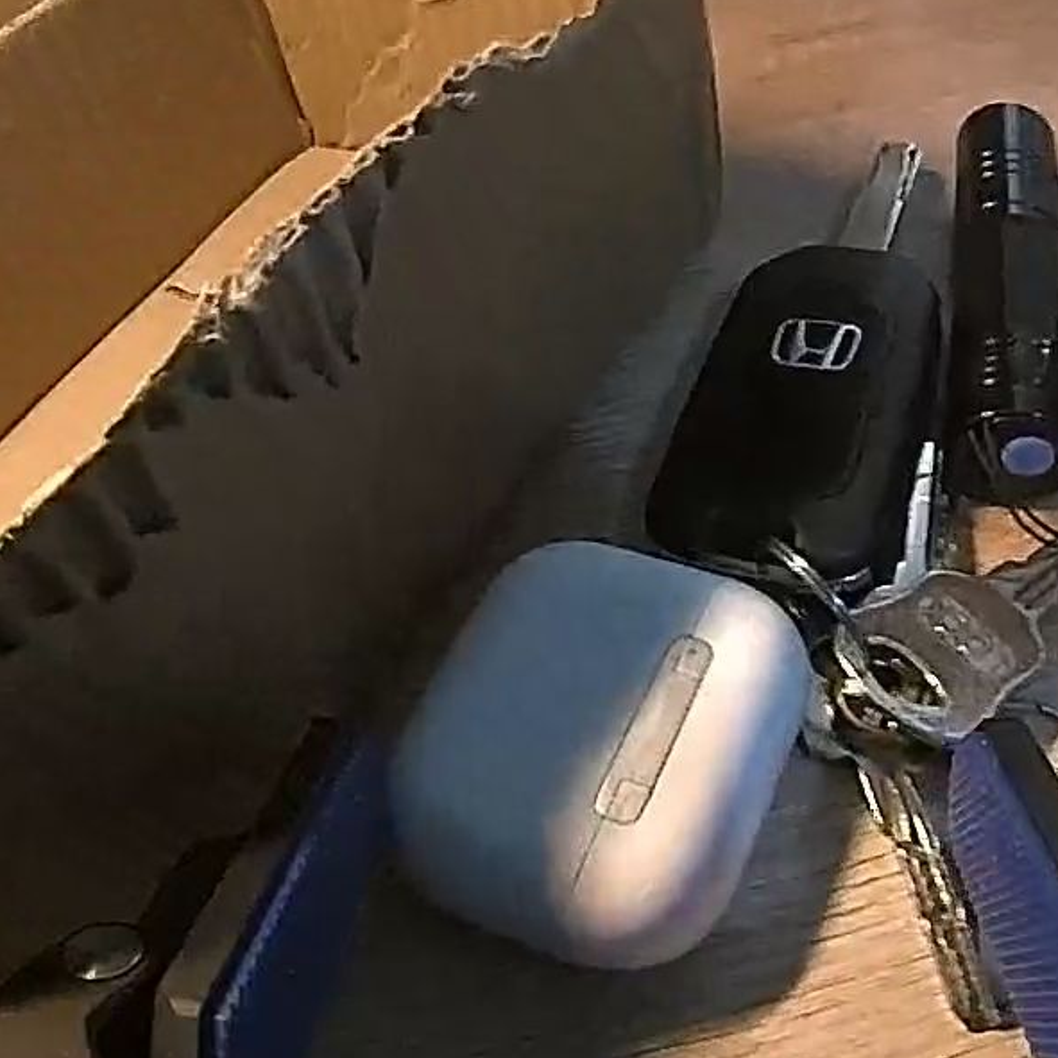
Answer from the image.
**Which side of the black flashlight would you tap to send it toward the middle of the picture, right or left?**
Right

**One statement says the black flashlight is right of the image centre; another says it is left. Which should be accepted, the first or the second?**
The first

